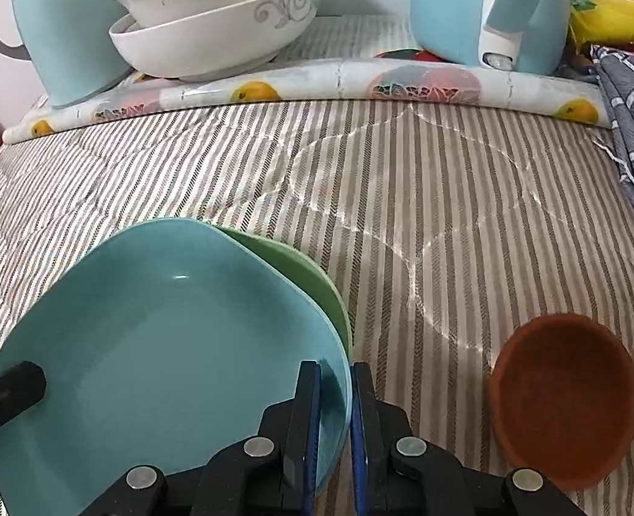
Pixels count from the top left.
Q: Distance of the point at [299, 304] from the lens? Answer in cm.
A: 13.0 cm.
Q: Please tell me the depth of the point at [260, 21] as seen from the camera. Answer in cm.
A: 23.0 cm.
Q: Checking: how far is the point at [627, 90] from my camera right now? Answer in cm.
A: 17.0 cm.
Q: How far back from the lens is the point at [581, 40]? Answer in cm.
A: 24.1 cm.
Q: Guess how far the point at [275, 303] is from the lens. Answer in cm.
A: 14.1 cm.
Q: Now find how far the point at [361, 205] is from the point at [627, 90]. Answer in cm.
A: 20.5 cm.
Q: what is distance of the point at [361, 205] to the camera
Answer in cm.
A: 20.7 cm.
Q: distance from camera to the point at [505, 54]? Answer in cm.
A: 23.1 cm.
